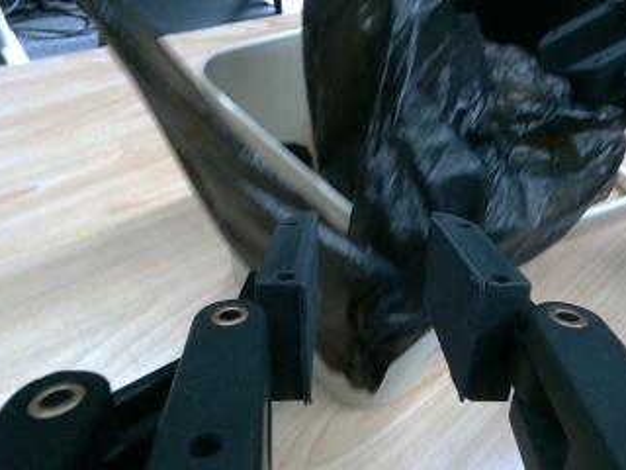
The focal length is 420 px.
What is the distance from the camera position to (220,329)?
69 mm

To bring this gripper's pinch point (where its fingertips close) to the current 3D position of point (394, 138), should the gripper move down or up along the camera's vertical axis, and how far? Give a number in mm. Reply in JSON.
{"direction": "up", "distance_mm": 41}

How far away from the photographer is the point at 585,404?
53 millimetres

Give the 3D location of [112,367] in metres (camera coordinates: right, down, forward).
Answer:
(-0.112, 0.074, 0.241)

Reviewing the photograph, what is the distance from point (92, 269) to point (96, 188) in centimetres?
7.9

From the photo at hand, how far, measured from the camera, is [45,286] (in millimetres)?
272

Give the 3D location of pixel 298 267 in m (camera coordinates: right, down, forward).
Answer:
(-0.003, 0.006, 0.080)

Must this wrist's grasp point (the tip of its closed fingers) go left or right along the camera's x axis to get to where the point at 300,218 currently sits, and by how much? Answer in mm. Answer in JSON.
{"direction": "left", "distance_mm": 19}

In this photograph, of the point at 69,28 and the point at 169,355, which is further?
the point at 69,28

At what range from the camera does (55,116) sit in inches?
15.29

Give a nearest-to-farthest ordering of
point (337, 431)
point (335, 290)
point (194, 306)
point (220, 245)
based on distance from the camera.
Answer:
point (335, 290) → point (337, 431) → point (194, 306) → point (220, 245)

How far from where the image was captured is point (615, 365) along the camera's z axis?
0.059m

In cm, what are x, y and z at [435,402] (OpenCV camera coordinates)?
(7.1, 9.7, 24.3)

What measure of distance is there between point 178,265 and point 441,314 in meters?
0.231

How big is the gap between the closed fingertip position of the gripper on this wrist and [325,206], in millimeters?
53

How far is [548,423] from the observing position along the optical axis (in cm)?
6.6

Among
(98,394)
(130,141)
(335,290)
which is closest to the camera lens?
(98,394)

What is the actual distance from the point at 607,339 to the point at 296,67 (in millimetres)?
202

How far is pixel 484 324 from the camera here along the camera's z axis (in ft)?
0.248

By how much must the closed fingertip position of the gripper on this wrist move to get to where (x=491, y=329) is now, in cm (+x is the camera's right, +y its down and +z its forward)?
(1.7, 1.1, -3.6)

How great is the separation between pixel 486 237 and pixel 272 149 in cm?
10.1

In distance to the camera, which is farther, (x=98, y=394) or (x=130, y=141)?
(x=130, y=141)

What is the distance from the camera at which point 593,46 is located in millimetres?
216

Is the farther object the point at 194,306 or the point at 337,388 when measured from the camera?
the point at 194,306

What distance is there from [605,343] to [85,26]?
7.138ft

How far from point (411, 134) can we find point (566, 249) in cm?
25.8

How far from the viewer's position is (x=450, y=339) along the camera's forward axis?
0.088 meters
